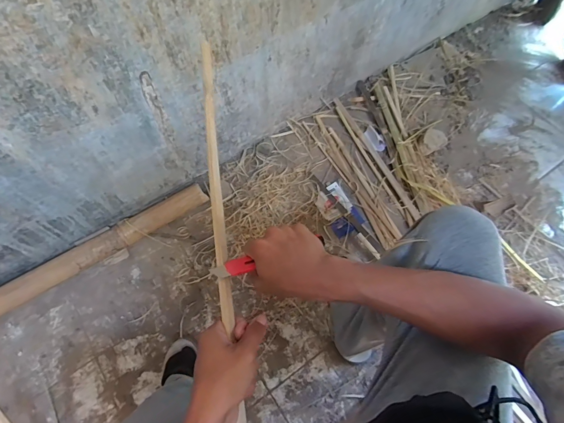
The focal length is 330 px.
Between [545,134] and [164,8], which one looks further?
[545,134]

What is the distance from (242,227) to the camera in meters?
0.90

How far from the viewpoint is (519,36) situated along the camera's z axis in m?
1.27

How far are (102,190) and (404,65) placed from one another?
41.26 inches

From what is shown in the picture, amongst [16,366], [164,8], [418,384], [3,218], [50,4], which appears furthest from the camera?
[16,366]

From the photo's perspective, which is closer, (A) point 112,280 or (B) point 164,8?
(B) point 164,8

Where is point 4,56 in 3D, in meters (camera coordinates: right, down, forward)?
(-0.416, -0.232, 0.492)

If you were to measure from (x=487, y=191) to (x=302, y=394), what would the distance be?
2.507 feet

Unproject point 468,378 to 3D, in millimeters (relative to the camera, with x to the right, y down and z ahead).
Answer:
(229, 206, 404)

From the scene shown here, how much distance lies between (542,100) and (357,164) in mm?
704

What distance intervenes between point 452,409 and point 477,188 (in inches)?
30.91

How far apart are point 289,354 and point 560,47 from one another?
1474mm

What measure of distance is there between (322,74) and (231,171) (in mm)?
398

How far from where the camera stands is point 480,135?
3.438ft

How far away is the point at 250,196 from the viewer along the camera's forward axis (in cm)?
94.7

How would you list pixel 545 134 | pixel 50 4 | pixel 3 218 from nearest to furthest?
pixel 50 4, pixel 3 218, pixel 545 134

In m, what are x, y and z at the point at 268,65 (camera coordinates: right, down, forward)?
(-0.034, -0.365, 0.822)

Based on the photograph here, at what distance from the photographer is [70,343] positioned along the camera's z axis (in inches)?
31.54

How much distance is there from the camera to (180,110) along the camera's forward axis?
76.0 cm

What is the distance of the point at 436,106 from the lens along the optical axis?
1107mm

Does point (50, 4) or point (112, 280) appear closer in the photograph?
point (50, 4)

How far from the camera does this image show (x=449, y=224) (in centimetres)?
42.7

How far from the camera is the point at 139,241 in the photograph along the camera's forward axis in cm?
90.4
